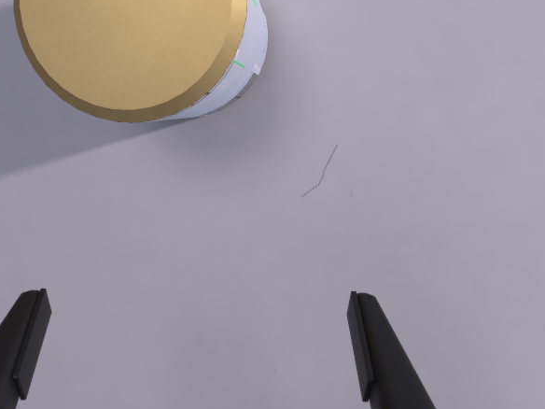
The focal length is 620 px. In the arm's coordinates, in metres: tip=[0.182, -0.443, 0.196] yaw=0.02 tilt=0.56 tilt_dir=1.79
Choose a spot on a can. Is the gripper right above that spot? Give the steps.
Can: at (139, 20)
Going straight down, the gripper lands at: (254, 200)
Error right in the picture ≈ -0.028 m
Error up in the picture ≈ 0.071 m
Picture right, in the arm's axes = (cos(yaw), sin(yaw)) = (cos(0.02), sin(0.02)) = (1.000, 0.020)
Picture up, in the arm's axes = (-sin(yaw), cos(yaw)) = (-0.020, 1.000)
Move = error right * picture right + error up * picture up = -0.028 * (1.000, 0.020) + 0.071 * (-0.020, 1.000) = (-0.029, 0.070) m
Target = tip + move = (0.182, -0.443) + (-0.029, 0.070) = (0.153, -0.373) m
Distance to move = sqrt((-0.029)^2 + 0.070^2) = 0.076 m
Lined up (within 0.02 m)? 0.076 >= 0.02, so no
